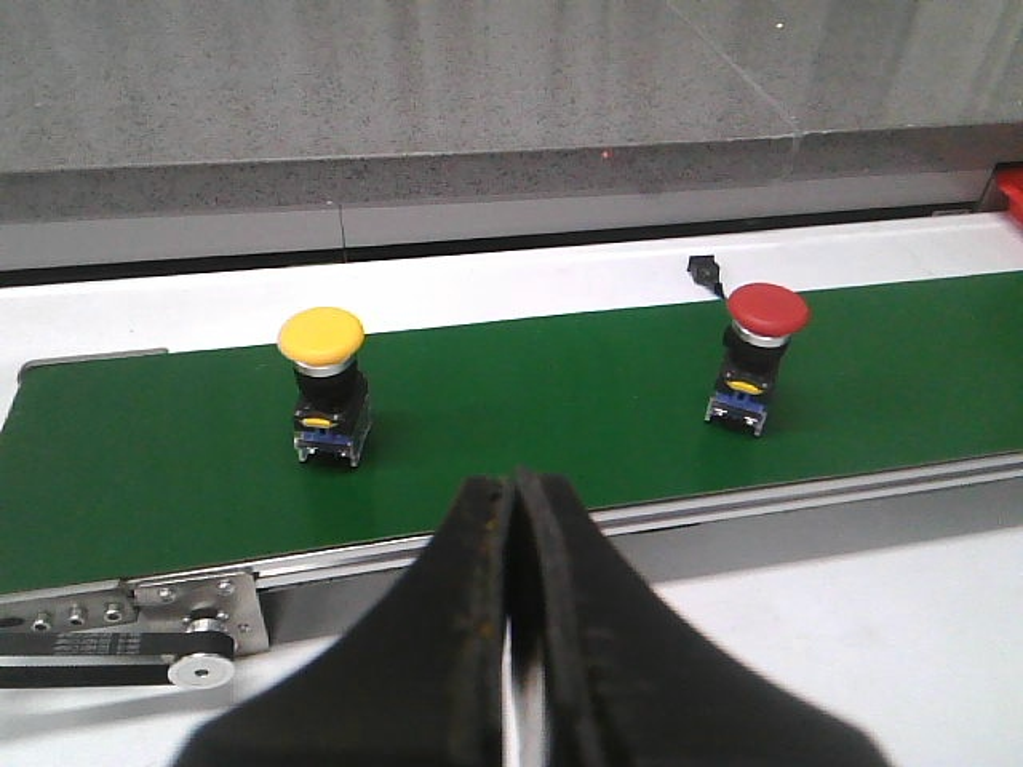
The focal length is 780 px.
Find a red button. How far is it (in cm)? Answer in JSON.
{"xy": [769, 310], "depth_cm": 37.9}
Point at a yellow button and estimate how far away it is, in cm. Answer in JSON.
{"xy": [322, 336], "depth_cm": 35.1}
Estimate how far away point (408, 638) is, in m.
0.07
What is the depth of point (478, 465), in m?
0.40
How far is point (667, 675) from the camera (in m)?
0.07
